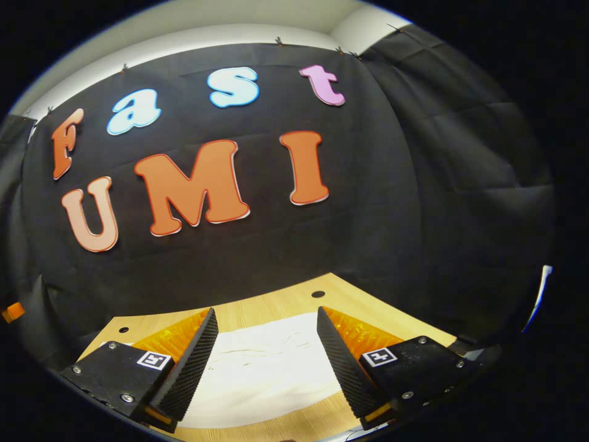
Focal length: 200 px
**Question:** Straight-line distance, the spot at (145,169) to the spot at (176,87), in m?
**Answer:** Estimated: 0.325 m.

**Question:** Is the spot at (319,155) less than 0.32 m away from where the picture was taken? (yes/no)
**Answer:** no

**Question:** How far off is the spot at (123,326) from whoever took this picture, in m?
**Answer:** Depth: 0.481 m.

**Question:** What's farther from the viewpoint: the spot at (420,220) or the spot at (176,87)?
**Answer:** It's the spot at (420,220).

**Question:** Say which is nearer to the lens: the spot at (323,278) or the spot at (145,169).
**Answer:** The spot at (145,169) is closest.

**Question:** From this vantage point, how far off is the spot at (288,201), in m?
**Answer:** 0.695 m.

